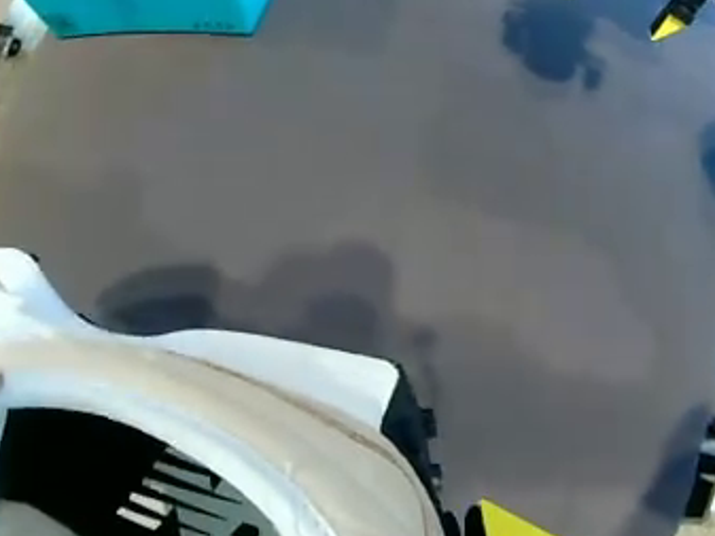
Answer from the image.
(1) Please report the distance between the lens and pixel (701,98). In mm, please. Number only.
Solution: 468
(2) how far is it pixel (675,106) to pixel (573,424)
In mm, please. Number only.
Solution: 442
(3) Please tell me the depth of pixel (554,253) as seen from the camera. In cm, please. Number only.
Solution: 43.1
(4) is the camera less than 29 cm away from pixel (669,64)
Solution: no
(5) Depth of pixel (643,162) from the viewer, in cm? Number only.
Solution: 45.0
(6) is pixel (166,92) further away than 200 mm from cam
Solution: yes
